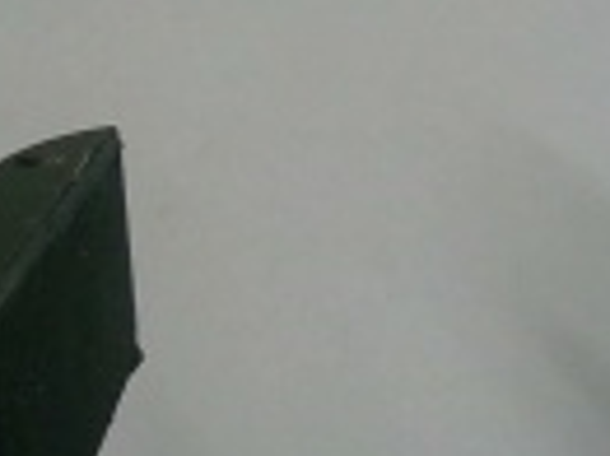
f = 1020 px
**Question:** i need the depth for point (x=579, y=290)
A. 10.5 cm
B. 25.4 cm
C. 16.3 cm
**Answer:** C

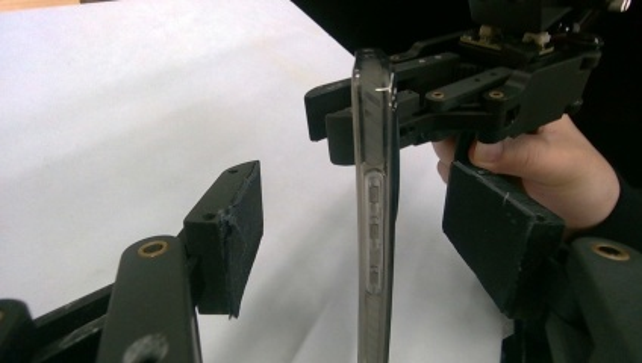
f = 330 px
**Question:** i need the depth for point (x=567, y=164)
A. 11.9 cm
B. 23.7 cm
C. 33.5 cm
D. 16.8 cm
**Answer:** D

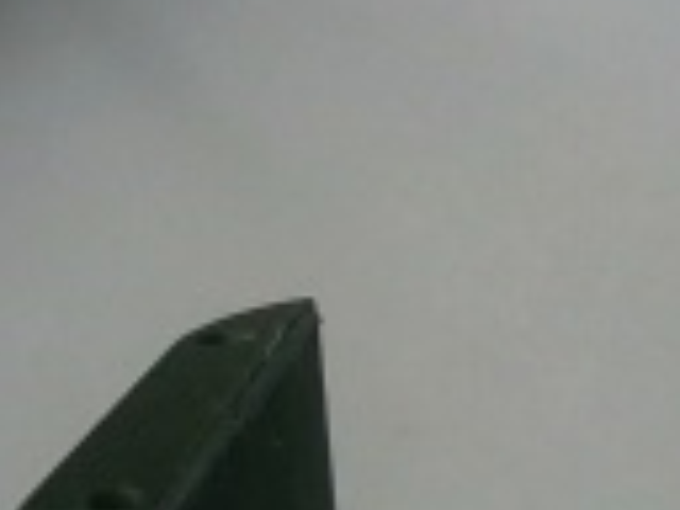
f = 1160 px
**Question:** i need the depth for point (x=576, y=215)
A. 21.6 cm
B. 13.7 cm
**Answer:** A

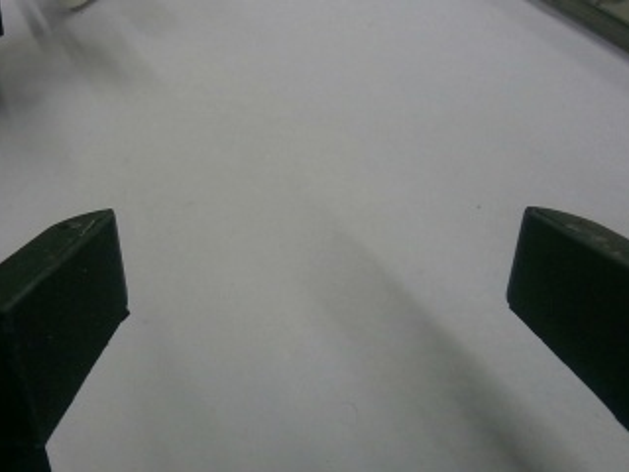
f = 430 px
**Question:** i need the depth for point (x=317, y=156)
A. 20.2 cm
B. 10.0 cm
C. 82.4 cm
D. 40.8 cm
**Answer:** A

